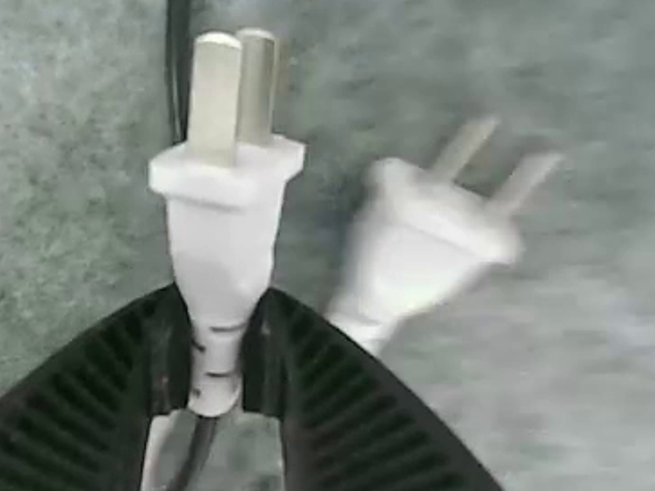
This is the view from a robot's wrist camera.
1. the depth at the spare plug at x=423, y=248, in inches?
5.6 inches.
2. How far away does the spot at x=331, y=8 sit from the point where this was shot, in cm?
13.3 centimeters.
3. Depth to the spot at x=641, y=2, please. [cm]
14.2 centimeters.
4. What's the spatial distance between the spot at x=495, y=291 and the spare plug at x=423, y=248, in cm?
2.7 centimeters.
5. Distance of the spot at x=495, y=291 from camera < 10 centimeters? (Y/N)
N.
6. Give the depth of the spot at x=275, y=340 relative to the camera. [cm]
12.1 centimeters.
